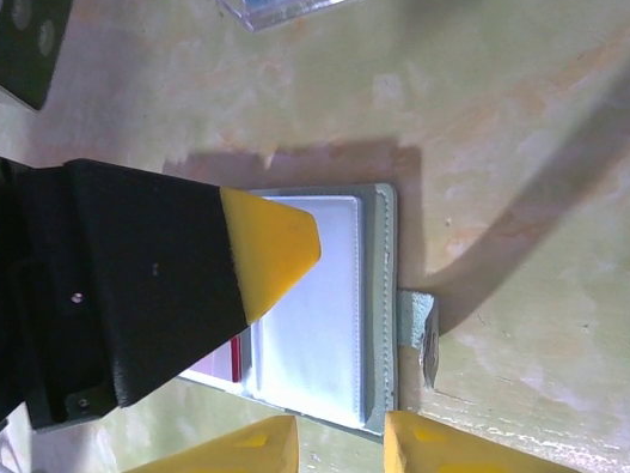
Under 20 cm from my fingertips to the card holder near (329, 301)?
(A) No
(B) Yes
(B)

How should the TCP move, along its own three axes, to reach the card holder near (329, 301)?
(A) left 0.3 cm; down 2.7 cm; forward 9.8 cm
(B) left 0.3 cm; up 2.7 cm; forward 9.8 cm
(A)

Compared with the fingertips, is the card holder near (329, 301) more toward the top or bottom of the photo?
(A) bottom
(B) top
(B)

